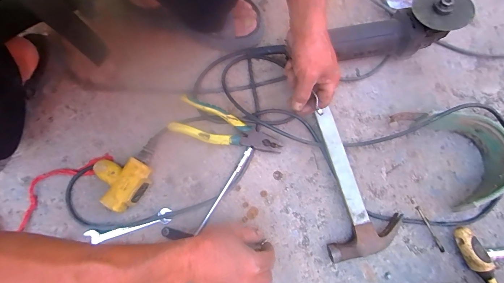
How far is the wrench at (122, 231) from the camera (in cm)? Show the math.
Opposite edges: (84, 235), (171, 210)
Physical size across the line of sight ≈ 14.8 cm
Size in pixels = sqrt((171 - 84)^2 + (235 - 210)^2) = 91 px
Focal length ≈ 280 px
Distance = focal length * physical size / size in pixels = 280 * 14.8 / 91 = 45.5 cm
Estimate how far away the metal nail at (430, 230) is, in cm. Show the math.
Opposite edges: (417, 206), (443, 252)
Physical size across the line of sight ≈ 8.9 cm
Size in pixels = sqrt((443 - 417)^2 + (252 - 206)^2) = 53 px
Distance = focal length * physical size / size in pixels = 280 * 8.9 / 53 = 47.0 cm
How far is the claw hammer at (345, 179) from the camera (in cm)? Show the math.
Opposite edges: (327, 106), (341, 261)
Physical size across the line of sight ≈ 25.7 cm
Size in pixels = sqrt((341 - 327)^2 + (261 - 106)^2) = 156 px
Distance = focal length * physical size / size in pixels = 280 * 25.7 / 156 = 46.1 cm
